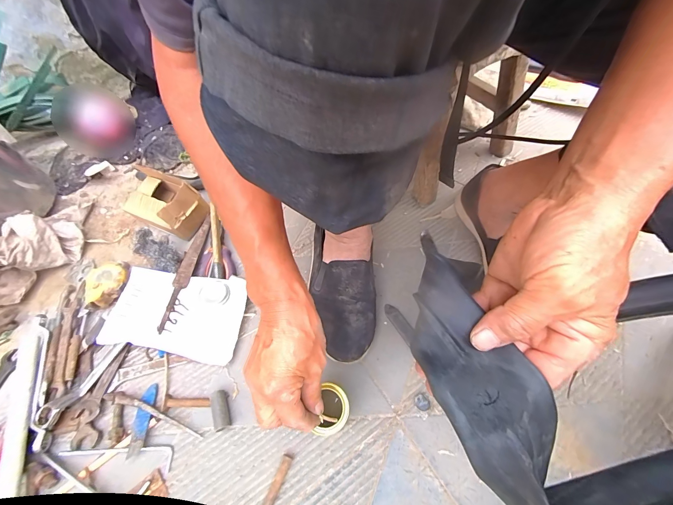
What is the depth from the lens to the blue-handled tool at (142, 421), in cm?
38.7
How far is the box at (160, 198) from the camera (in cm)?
54.7
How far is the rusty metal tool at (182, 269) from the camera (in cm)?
49.1
